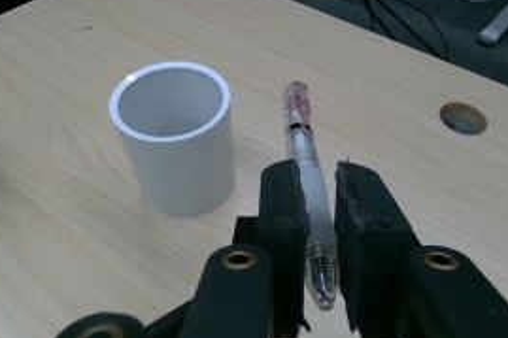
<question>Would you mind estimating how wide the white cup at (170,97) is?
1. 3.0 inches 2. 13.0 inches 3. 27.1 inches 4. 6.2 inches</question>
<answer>1</answer>
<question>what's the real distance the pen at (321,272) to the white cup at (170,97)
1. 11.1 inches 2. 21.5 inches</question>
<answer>1</answer>
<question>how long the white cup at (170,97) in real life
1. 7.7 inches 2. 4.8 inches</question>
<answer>2</answer>
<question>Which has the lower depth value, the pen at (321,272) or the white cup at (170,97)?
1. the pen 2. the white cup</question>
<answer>1</answer>
